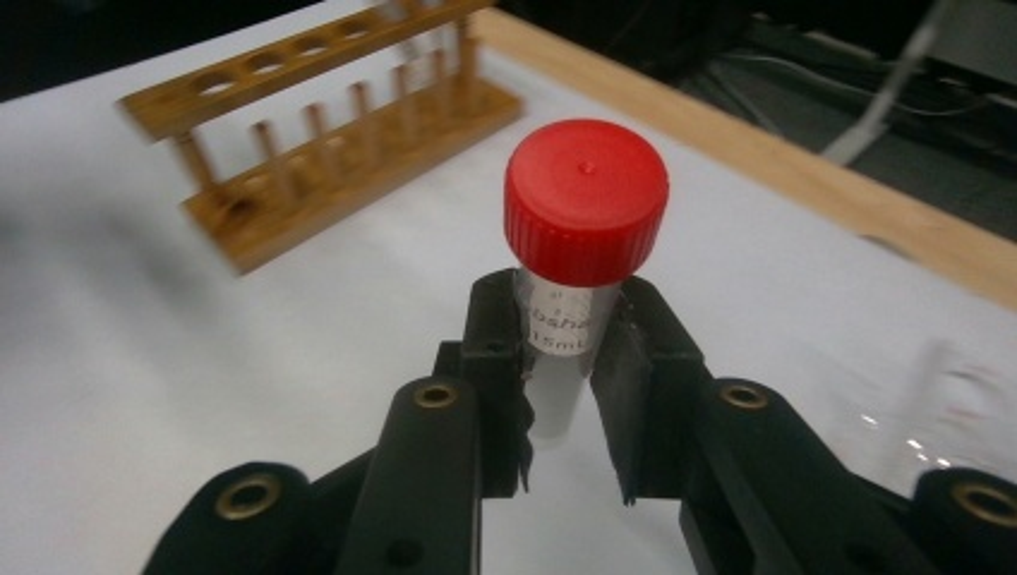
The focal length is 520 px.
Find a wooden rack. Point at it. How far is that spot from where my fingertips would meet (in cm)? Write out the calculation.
Where the fingertips would meet: at (548, 317), depth ~ 11.2 cm
Wooden rack: at (262, 209), depth ~ 31.4 cm
Ahead = object depth - fingertip depth = 31.4 - 11.2 = 20.2 cm
Right of the fingertips ~ -15.7 cm
Down from the fingertips ~ -5.3 cm
Straight-line distance = sqrt(ahead**2 + right**2 + down**2) = sqrt(20.2**2 + (-15.7)**2 + (-5.3)**2) = 26.1 cm
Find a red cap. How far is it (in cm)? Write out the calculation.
Position in the image: (584, 173)
Opposite edges: (582, 286), (590, 121)
Size in the image = sqrt((590 - 582)**2 + (286 - 121)**2) = 165 px
Physical size ~ 2.3 cm
Depth = focal length * physical size / size in the image = 520 * 2.3 / 165 = 7.2 cm
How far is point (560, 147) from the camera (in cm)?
6.9
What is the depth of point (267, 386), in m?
0.26
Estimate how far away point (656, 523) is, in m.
0.22
